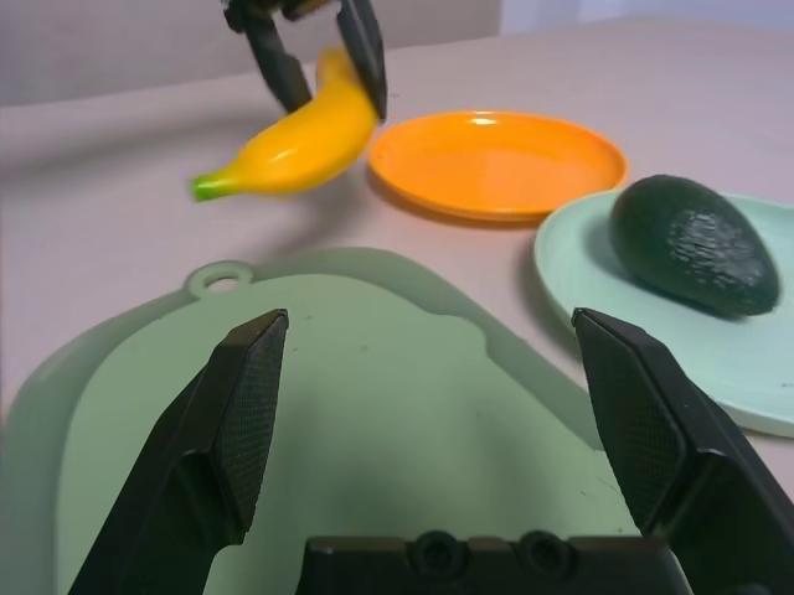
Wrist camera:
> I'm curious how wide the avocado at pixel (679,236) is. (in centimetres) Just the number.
5.2
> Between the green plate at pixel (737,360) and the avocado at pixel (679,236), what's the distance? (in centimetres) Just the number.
6.3
